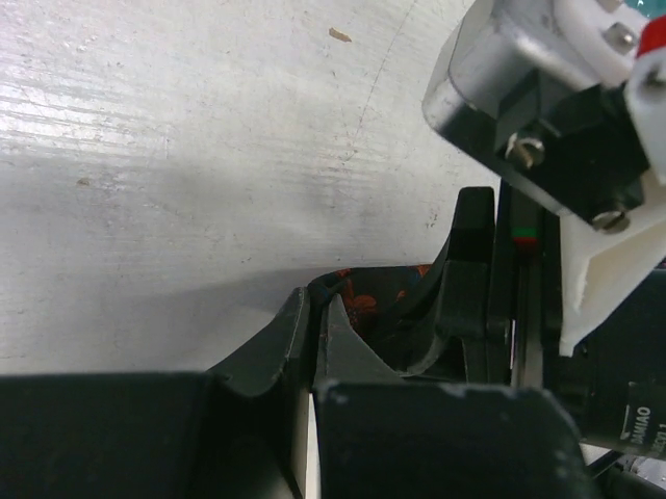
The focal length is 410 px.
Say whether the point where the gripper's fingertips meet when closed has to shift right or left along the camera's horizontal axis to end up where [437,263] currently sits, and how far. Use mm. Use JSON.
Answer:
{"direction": "right", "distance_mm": 43}

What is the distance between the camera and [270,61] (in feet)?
0.547

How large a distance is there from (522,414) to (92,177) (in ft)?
0.482

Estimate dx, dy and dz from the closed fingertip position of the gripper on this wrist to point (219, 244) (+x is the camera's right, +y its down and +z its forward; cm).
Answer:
(-4.1, -2.1, 1.7)

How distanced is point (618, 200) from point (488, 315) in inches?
1.41

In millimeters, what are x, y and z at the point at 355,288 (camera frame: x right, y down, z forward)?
(11, 15, 181)

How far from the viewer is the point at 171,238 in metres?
0.155

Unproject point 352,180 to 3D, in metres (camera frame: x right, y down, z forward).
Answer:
(0.011, -0.036, 0.201)

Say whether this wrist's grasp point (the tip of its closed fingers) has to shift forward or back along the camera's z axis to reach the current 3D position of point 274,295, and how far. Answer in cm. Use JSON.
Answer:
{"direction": "forward", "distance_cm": 3.6}

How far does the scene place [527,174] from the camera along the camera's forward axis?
2.92 inches

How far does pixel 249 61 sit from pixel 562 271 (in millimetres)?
136

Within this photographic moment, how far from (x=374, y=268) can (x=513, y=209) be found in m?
0.098

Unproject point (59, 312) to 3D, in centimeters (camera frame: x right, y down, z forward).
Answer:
(-9.2, 2.0, 13.7)

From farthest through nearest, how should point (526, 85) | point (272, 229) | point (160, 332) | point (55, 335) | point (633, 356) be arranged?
point (272, 229), point (160, 332), point (55, 335), point (633, 356), point (526, 85)

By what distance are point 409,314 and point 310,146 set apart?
87 millimetres

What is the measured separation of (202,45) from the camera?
15.0 centimetres

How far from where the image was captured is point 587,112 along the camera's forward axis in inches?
2.50

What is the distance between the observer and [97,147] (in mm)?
136

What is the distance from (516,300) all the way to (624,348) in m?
0.034

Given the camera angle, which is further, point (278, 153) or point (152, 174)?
point (278, 153)

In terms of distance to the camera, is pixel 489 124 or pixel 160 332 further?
pixel 160 332

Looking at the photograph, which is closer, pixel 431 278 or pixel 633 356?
pixel 633 356

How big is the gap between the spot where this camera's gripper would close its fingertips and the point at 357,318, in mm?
31

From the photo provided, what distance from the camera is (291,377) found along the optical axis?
77mm

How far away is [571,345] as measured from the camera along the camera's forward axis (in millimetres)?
91

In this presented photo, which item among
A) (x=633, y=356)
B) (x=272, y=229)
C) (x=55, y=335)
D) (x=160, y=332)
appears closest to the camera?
(x=633, y=356)

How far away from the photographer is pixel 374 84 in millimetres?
199
